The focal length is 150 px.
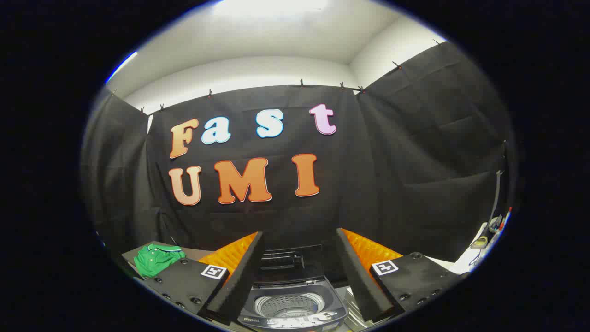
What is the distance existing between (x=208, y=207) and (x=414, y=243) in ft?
4.838

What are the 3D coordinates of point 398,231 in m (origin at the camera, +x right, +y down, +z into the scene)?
(0.714, 0.487, 0.836)

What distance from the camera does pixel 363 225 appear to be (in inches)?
39.41

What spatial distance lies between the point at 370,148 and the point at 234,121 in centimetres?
110.4

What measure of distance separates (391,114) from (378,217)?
938 millimetres

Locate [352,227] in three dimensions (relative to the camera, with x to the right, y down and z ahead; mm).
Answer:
(394, 466, 994)

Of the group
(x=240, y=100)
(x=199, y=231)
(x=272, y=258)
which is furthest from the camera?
(x=240, y=100)

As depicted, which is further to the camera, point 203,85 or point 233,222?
point 203,85

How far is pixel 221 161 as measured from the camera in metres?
0.967

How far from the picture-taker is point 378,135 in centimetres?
106.8

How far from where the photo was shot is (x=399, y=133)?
2.913 ft

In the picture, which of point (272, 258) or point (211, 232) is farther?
point (211, 232)

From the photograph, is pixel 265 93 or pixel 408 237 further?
pixel 265 93

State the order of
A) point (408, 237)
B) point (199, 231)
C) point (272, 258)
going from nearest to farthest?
1. point (272, 258)
2. point (408, 237)
3. point (199, 231)

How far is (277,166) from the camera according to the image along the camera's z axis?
0.998m

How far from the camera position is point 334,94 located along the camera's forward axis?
3.931 feet

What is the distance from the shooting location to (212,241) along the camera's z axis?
3.003 ft

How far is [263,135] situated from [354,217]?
3.127ft

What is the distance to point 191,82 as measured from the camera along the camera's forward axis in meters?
1.147

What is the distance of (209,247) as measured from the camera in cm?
91.7

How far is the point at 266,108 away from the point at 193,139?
66.8cm

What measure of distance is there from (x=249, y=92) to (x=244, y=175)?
0.843 meters

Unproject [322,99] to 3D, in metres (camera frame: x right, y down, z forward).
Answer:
(0.206, -0.721, 1.165)
